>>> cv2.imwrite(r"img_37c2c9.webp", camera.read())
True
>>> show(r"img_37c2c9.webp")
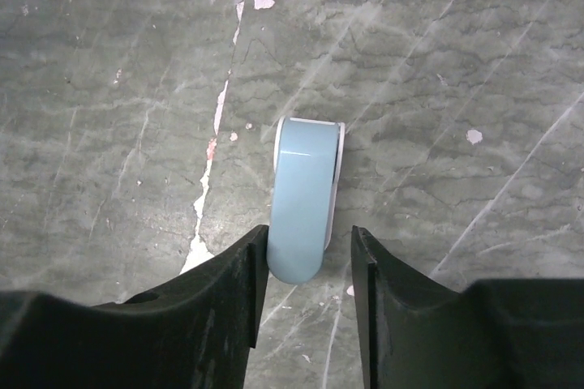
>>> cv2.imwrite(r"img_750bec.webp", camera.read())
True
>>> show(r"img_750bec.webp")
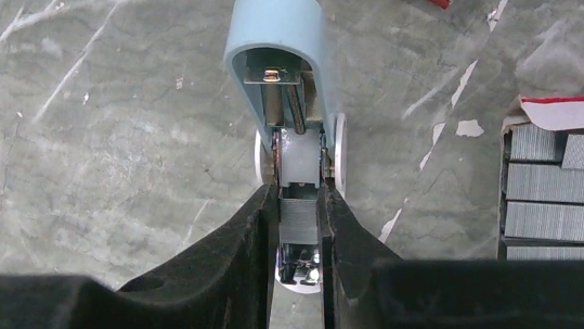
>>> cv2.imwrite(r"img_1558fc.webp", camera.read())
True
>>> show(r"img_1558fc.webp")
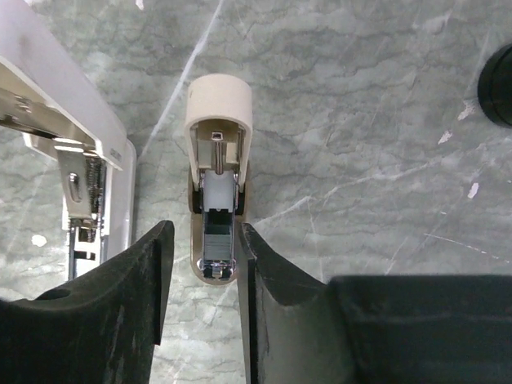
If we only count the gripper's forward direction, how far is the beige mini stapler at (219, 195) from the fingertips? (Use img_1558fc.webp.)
1.9 cm
